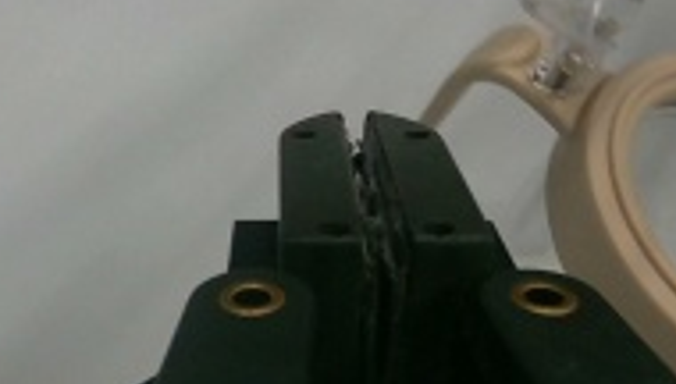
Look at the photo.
Of the two, the point at column 76, row 261 and the point at column 446, row 218, the one nearest the camera is the point at column 446, row 218.
Relative to the point at column 19, row 250, the point at column 169, row 23 is further back by 0.057 m.
The distance from the point at column 336, row 364 to the point at column 603, row 378 is 0.030 m.
From the camera's viewpoint, the farther of the point at column 336, row 364 and the point at column 656, row 183 is the point at column 656, row 183.
